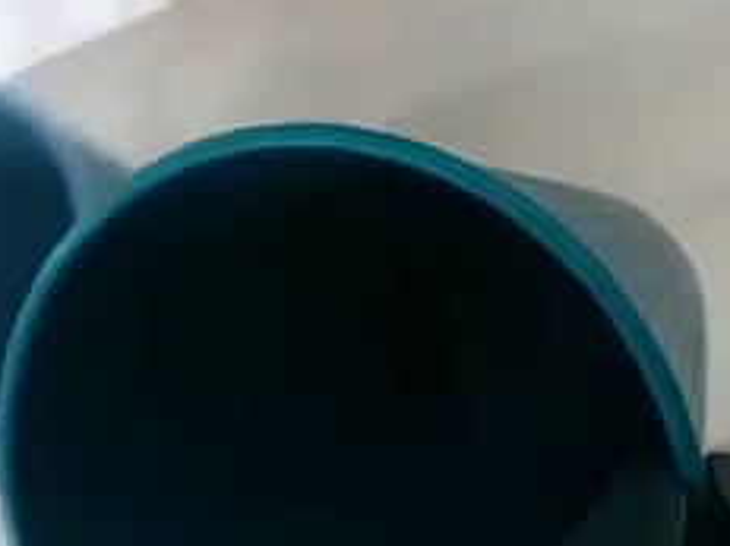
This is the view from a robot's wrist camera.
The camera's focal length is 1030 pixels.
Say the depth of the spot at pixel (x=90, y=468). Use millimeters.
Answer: I'd say 129 mm.
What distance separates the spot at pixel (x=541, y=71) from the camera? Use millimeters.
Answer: That's 305 mm.
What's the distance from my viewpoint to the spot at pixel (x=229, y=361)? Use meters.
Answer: I'd say 0.151 m.
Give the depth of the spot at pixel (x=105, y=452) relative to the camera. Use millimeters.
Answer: It's roughly 131 mm from the lens.
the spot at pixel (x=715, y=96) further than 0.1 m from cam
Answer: yes
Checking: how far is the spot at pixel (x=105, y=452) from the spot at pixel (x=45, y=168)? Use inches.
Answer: Around 6.6 in, point to point.
